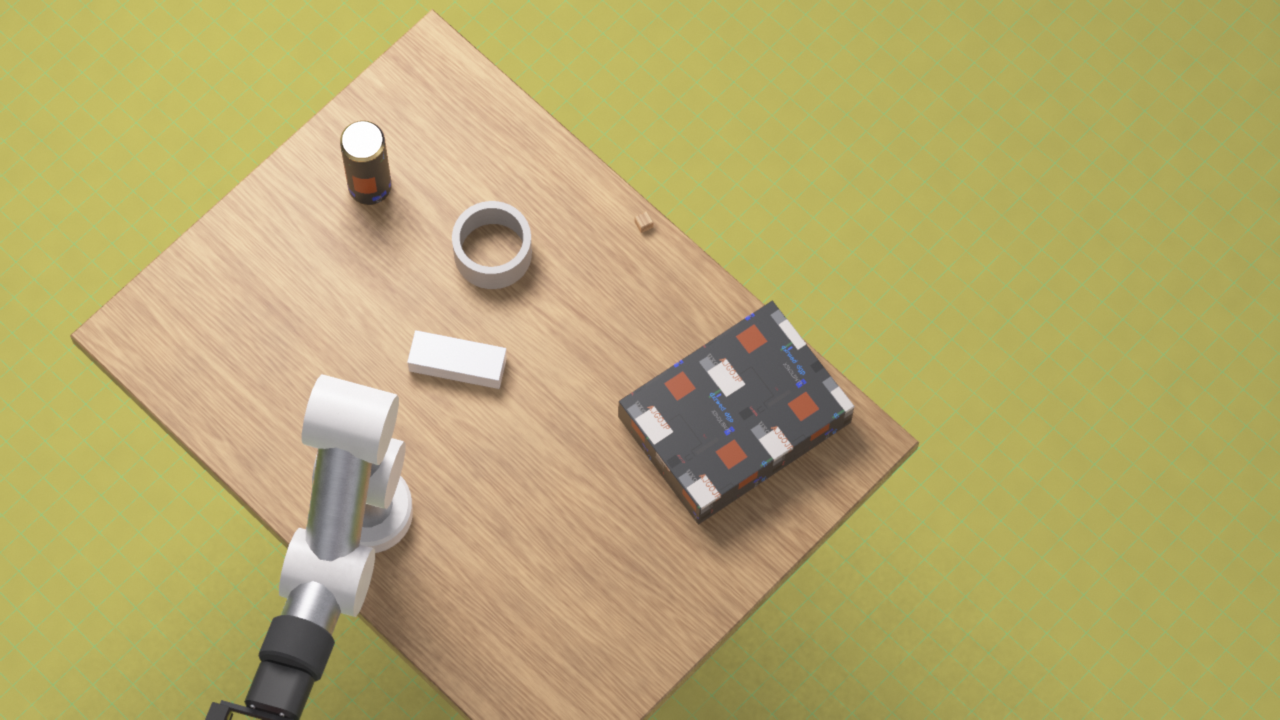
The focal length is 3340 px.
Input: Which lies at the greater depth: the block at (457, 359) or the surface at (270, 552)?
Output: The surface at (270, 552)
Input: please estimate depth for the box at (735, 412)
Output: 386 cm
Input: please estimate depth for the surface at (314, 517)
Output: 360 cm
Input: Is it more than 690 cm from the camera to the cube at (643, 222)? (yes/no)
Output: No
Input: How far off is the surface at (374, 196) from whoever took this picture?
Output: 399 cm
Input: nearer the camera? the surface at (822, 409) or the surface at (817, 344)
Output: The surface at (822, 409)
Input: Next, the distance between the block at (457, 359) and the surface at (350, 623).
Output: 89 cm
